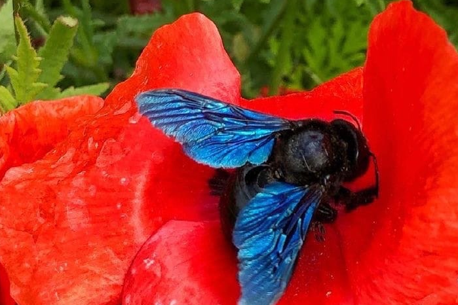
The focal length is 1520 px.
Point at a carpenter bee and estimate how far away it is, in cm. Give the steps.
Location: (267, 180)
Edge pixels: (183, 89), (310, 227)
Span in pixels = √((310 − 183)² + (227 − 89)²) = 188 px
True span ≈ 3.1 cm
Depth = focal length × true span / span in pixels = 1520 × 3.1 / 188 = 25.1 cm
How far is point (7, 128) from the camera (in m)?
0.264
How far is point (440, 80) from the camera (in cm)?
23.4
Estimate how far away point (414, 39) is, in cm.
24.0
